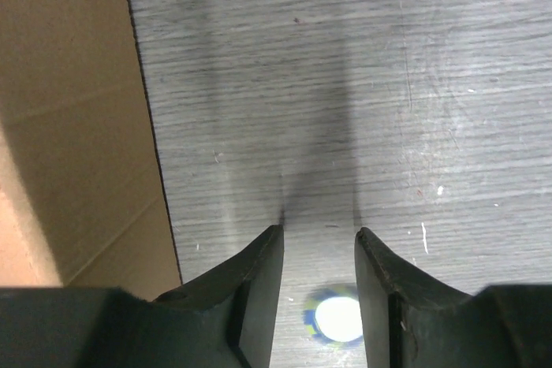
To grab the plain brown corrugated cardboard box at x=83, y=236, do I steer left or right? Return JSON. Answer: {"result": "left"}
I need to know whether the poker chip is less than 10 centimeters from the hand's fingertips. Return JSON. Answer: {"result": true}
How far off is the plain brown corrugated cardboard box from whoever took this picture? Use cm. Round it. Return JSON. Answer: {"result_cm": 10}
